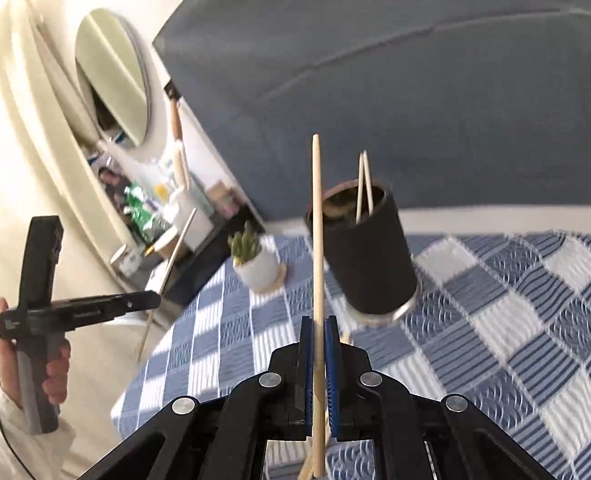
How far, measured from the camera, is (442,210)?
18.09 inches

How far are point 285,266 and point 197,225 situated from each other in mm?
316

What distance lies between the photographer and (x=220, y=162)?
72.4 cm

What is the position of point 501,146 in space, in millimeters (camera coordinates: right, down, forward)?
(305, -146, 318)

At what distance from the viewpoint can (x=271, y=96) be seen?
0.489 meters

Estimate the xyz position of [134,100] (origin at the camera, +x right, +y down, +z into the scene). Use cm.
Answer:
(-72.7, -63.3, 98.9)

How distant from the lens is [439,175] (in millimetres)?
418

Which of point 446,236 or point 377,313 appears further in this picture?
point 446,236

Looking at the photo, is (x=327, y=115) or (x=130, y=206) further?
(x=130, y=206)

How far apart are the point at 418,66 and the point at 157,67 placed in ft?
2.129

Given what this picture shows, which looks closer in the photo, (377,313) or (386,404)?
(386,404)

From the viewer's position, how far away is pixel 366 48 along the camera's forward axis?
0.336 meters

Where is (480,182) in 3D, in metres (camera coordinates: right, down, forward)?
(0.300, -0.099, 0.380)

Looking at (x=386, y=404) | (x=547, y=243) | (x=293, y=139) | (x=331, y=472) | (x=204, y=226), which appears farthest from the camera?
(x=204, y=226)

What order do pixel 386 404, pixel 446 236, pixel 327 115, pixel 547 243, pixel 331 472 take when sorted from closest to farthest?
pixel 386 404 < pixel 331 472 < pixel 547 243 < pixel 446 236 < pixel 327 115

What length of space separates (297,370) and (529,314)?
1.031ft

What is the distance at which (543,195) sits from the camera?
314 mm

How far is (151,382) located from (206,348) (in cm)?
16.2

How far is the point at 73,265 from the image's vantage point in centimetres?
86.7

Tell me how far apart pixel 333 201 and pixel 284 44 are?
11.75 inches

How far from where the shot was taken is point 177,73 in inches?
22.28

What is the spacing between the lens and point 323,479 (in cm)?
21.3

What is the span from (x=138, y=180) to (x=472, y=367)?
4.286ft
